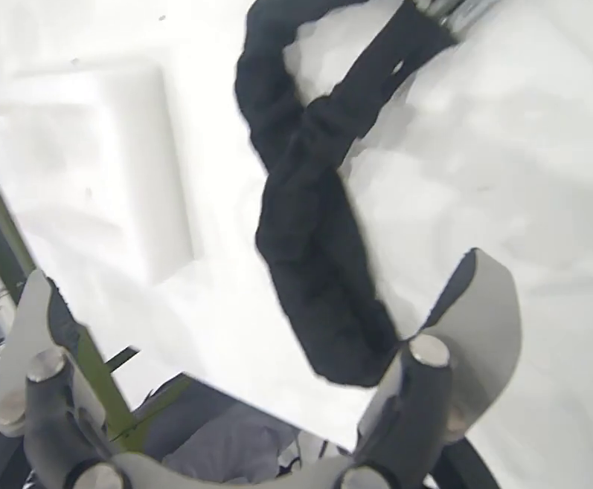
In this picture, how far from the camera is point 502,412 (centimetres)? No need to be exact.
about 21 centimetres
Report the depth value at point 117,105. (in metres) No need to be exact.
about 0.21 metres
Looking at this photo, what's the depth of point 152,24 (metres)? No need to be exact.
about 0.21 metres
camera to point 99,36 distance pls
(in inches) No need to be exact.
about 10 inches
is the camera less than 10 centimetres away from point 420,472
yes
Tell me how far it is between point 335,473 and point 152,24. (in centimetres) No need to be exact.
about 25 centimetres
